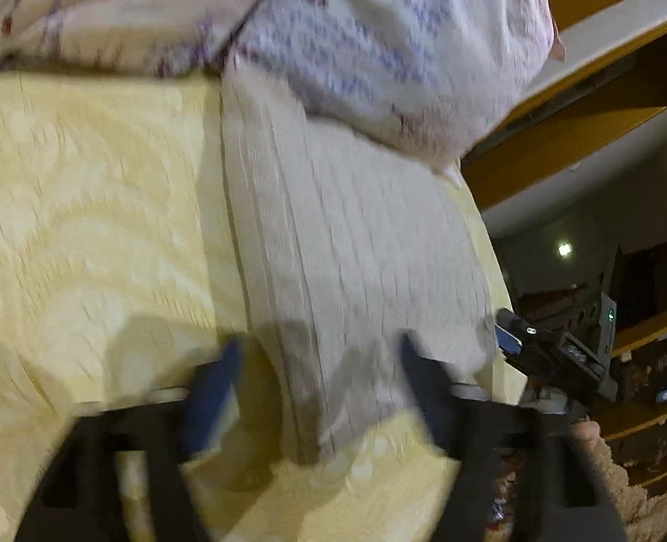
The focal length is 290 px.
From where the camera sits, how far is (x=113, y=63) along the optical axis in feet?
0.364

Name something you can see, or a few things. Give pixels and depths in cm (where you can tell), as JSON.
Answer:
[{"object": "floral pillow", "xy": [387, 40], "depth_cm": 18.0}, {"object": "yellow patterned bedspread", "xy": [61, 201]}, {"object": "grey ribbed garment", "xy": [350, 258]}]

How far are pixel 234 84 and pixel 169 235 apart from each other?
134mm

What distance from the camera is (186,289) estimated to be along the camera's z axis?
12.1 cm

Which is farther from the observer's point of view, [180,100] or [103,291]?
[180,100]

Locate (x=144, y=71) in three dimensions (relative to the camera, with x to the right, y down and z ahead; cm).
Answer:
(-13.0, -13.9, 13.6)

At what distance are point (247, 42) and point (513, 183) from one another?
1628mm

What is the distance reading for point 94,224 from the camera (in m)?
0.098

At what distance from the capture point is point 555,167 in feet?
3.733

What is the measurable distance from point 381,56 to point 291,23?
81 millimetres

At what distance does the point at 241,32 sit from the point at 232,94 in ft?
0.193

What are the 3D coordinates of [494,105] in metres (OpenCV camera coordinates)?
(0.209, -0.209, 0.287)

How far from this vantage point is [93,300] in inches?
3.51

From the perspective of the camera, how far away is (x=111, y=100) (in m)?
0.116

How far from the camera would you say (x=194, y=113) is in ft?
0.518

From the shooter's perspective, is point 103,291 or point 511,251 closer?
point 103,291

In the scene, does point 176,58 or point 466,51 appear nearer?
point 176,58

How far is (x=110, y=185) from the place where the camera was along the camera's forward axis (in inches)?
4.23
